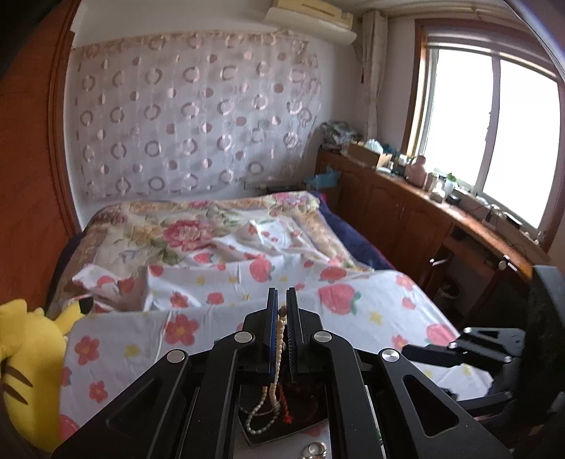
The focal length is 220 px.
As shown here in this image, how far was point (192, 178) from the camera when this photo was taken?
1.770 m

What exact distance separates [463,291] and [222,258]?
1609 mm

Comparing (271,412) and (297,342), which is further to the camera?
(271,412)

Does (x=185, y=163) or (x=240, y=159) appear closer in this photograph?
(x=185, y=163)

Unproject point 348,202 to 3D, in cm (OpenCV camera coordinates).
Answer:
(58.0, -32.5, 181.8)

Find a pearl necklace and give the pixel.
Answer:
(279, 339)

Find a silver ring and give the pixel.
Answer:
(316, 448)

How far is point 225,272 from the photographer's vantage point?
1.997ft

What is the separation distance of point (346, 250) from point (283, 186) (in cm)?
128.9

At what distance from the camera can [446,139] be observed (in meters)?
1.289

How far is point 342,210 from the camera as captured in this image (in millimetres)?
1898

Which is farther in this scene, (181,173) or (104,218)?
(181,173)

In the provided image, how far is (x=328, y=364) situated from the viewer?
0.224 ft

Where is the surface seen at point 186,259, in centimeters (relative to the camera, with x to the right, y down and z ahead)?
(-37.0, 7.4, 78.3)

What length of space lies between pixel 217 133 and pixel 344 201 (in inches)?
49.61

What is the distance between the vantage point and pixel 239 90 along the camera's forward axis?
1489 millimetres

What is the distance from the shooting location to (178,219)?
1.039 meters

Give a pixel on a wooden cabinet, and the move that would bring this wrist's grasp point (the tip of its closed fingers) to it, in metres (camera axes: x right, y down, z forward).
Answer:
(406,205), offset (0.839, -0.270, 1.153)

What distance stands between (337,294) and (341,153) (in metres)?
1.783

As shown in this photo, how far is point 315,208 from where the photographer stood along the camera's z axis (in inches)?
49.42
